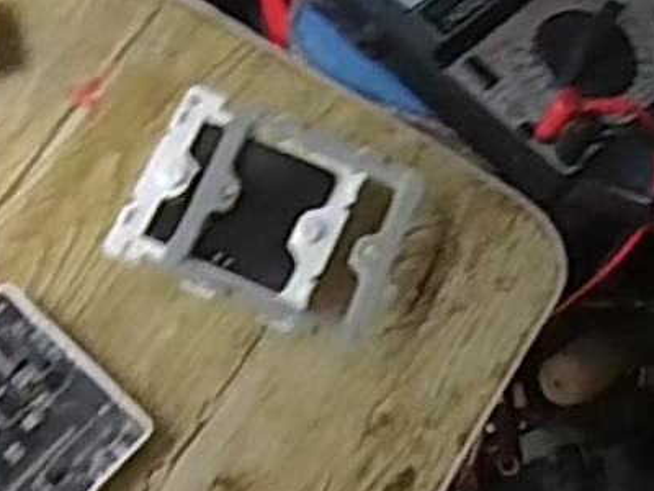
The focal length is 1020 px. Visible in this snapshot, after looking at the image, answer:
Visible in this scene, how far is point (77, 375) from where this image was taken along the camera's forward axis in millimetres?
393

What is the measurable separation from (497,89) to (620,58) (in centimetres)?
6.1

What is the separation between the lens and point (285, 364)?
41.5cm

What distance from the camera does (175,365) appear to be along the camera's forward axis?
1.344 feet

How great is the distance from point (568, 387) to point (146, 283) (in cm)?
36.9

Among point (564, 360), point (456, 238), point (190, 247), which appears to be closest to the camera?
point (190, 247)

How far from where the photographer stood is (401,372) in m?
0.418

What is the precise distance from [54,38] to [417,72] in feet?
0.547

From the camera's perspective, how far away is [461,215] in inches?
17.68

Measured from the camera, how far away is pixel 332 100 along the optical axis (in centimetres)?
46.1

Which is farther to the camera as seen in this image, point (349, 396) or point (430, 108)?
point (430, 108)

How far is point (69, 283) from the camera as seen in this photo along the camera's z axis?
16.40 inches

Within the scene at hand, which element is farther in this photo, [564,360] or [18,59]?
[564,360]

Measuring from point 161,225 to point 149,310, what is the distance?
1.44 inches

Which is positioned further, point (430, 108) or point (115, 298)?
point (430, 108)

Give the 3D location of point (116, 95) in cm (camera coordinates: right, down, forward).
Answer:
(-9.5, -6.7, 45.7)

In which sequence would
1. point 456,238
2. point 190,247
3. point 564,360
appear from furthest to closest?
point 564,360
point 456,238
point 190,247

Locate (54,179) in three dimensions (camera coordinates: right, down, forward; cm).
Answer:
(-11.8, -2.9, 43.8)

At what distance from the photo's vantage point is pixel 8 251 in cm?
42.1

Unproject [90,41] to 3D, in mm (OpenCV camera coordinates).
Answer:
(-109, -93, 466)

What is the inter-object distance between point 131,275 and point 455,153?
0.506 feet

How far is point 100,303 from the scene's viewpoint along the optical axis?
16.31 inches

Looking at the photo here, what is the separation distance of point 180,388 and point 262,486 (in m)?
0.051
